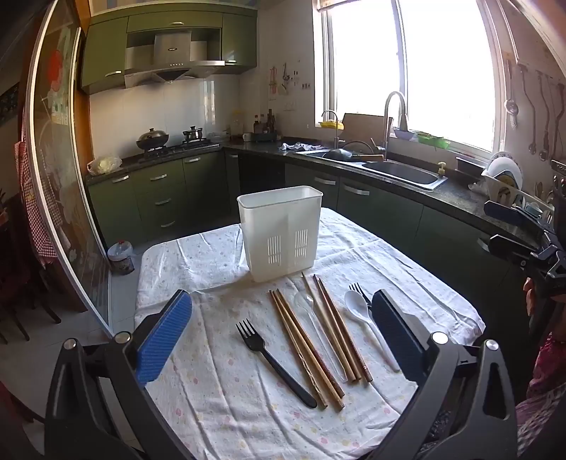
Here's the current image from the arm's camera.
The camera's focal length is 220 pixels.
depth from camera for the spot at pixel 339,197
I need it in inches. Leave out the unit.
37.9

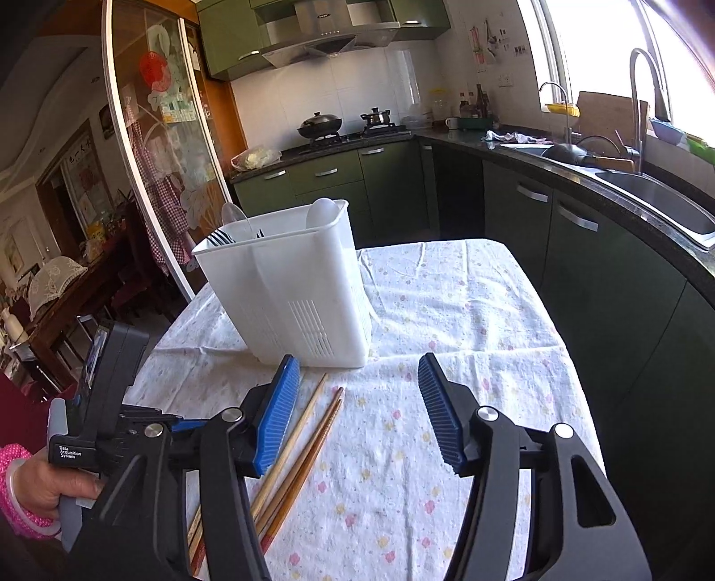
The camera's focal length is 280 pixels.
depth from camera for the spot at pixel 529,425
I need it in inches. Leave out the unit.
7.0

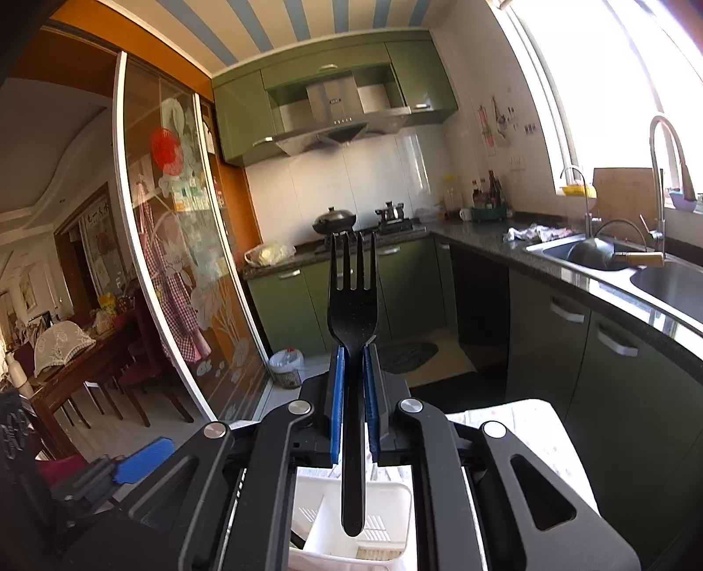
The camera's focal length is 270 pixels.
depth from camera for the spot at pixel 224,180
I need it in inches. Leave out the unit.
66.2

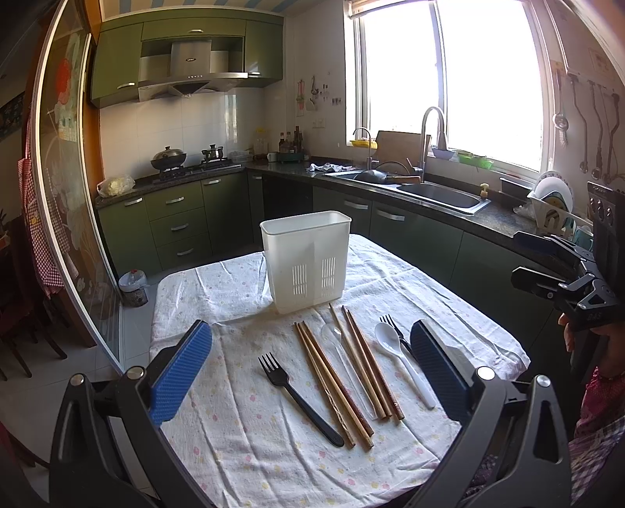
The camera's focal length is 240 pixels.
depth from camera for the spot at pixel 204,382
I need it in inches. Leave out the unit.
11.1

